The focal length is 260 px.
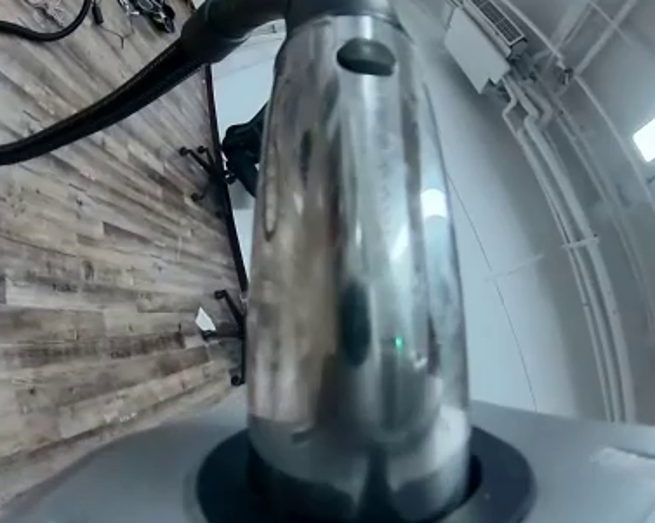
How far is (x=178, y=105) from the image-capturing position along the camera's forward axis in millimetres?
1948

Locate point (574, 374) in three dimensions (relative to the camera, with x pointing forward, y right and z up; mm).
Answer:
(1783, 2318, -1109)

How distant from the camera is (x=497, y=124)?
7.452 feet

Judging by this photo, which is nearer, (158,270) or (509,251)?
(158,270)

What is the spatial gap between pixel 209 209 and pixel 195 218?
0.326 metres

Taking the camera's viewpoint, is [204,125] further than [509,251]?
Yes

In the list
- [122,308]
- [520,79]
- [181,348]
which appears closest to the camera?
[122,308]

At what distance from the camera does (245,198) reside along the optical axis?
2451 mm

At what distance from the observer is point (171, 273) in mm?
1388

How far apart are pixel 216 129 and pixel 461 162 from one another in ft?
8.607

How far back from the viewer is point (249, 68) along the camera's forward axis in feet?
9.039

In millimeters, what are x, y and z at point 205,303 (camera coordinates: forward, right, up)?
(1656, -803, -276)

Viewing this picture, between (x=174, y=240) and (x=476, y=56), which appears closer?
(x=174, y=240)

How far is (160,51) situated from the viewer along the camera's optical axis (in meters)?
1.708

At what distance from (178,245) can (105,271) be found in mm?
632

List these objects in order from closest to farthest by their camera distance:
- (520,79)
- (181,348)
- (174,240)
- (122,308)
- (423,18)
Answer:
(122,308), (181,348), (174,240), (520,79), (423,18)

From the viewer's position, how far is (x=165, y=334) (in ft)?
3.865

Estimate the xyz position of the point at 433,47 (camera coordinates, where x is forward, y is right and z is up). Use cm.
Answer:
(254.2, 127.8, 267.1)

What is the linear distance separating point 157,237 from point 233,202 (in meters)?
1.195

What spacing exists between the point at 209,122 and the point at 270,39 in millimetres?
1248

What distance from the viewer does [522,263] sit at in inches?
80.00

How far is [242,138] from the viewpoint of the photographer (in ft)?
6.497

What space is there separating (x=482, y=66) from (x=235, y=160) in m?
2.501
